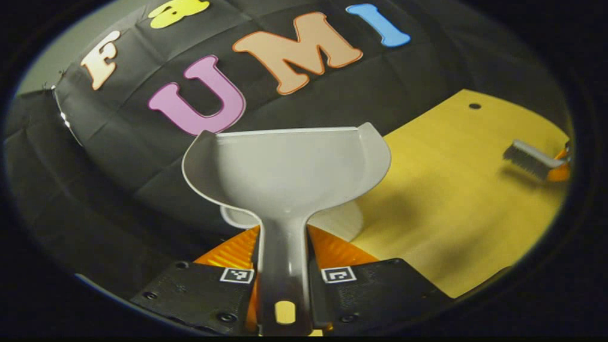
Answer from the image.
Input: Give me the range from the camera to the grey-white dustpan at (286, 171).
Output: 18.3 cm
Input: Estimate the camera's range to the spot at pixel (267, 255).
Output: 10.5 cm
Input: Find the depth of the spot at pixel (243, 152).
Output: 19.4 cm
